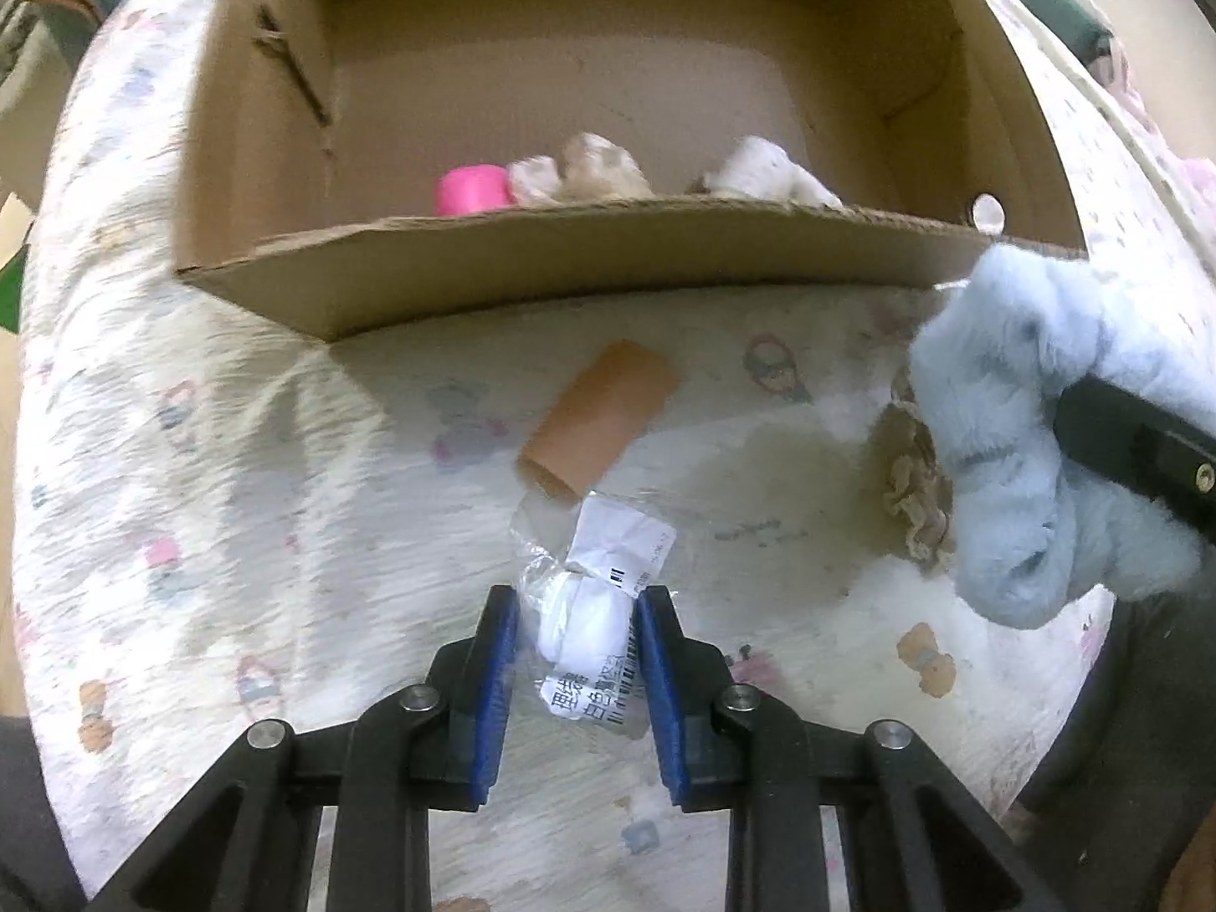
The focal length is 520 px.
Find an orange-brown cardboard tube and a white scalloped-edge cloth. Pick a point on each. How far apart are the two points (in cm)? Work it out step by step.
Orange-brown cardboard tube: pixel (614, 399), depth ≈ 15.5 cm
White scalloped-edge cloth: pixel (260, 520), depth ≈ 13.1 cm
Difference across the image ≈ 11.1 cm
Depth difference = 15.5 - 13.1 = 2.4 cm
Straight-line distance = √(difference across the image² + depth difference²) = √(11.1² + 2.4²) = 11.4 cm
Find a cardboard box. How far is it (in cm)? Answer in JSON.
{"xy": [386, 40], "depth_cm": 15.4}
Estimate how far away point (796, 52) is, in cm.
18.1
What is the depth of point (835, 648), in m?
0.140
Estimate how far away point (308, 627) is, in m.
0.128
